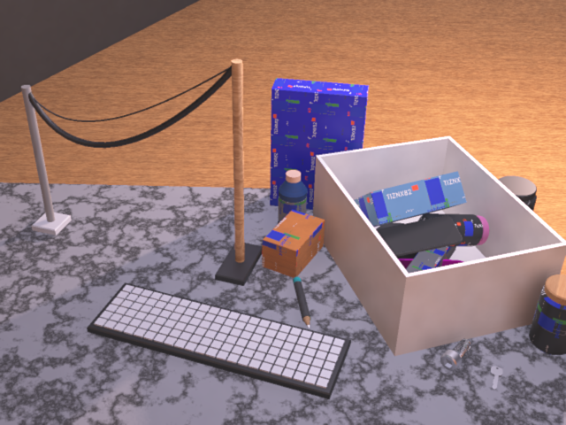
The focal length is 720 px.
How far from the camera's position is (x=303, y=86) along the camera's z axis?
1444 millimetres

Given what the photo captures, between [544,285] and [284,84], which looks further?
[284,84]

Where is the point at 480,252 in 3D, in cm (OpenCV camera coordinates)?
(39.9, 8.1, 145.1)

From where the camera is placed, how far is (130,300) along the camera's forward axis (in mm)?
1288

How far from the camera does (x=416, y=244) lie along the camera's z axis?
4.206 feet

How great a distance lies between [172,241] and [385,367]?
523mm

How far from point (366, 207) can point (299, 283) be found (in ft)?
0.619

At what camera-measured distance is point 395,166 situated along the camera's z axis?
1498 mm

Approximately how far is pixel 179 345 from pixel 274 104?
1.739 ft

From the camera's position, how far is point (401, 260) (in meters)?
1.374

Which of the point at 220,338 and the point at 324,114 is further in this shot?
the point at 324,114

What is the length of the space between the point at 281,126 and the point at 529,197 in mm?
512

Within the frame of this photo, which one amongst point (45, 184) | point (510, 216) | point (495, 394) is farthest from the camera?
point (45, 184)

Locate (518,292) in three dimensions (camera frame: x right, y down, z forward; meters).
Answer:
(0.401, 0.136, 1.222)

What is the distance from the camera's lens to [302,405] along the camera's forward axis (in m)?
1.116

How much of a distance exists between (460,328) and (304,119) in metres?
0.519

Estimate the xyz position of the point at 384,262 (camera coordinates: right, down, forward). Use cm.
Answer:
(16.7, 8.3, 118.8)

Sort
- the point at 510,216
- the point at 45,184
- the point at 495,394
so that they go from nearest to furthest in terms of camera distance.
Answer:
the point at 495,394, the point at 510,216, the point at 45,184

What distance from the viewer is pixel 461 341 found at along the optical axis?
3.967 feet

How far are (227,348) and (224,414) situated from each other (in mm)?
126

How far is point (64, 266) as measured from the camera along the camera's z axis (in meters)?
1.389

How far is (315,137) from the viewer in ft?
4.839
